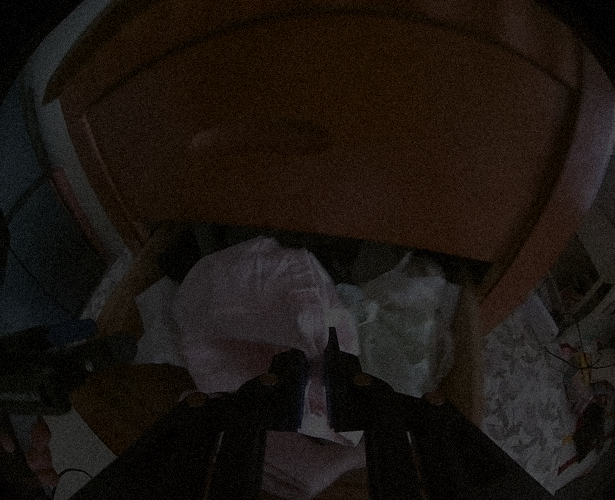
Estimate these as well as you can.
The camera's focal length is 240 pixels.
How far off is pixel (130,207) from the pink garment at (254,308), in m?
0.217
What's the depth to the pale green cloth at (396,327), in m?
0.162
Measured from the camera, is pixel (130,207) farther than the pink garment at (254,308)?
Yes.
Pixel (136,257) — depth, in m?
0.225
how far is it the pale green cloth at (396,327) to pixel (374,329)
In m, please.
0.016
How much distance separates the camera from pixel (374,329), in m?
0.165
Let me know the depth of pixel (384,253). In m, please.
0.224
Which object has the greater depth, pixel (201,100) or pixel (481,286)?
pixel (481,286)
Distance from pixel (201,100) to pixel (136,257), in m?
0.204
